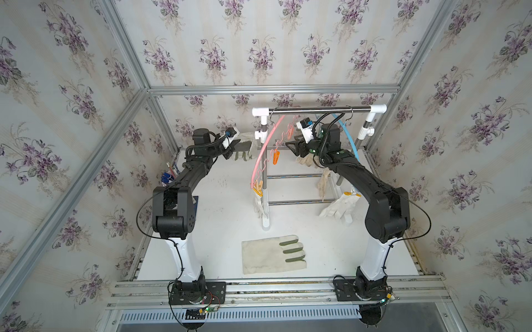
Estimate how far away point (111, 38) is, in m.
0.757
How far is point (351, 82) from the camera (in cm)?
98.4
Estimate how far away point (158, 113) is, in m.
1.043
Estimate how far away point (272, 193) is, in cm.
100.3
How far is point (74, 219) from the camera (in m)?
0.617
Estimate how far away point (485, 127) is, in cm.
63.6
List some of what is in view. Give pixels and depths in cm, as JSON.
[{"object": "aluminium base rail", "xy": [417, 301], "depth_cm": 74.8}]
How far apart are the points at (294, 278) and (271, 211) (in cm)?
29.8
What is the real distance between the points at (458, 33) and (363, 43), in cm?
30.9
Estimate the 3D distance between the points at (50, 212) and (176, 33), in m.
0.741
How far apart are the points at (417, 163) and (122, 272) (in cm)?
132.8
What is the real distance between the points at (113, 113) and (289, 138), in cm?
70.2
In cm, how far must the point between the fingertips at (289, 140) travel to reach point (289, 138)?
1.9
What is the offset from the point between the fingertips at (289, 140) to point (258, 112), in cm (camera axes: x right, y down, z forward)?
-12.4, -5.8, -23.1
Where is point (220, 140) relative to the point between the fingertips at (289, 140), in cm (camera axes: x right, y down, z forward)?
-28.7, 0.5, -4.7
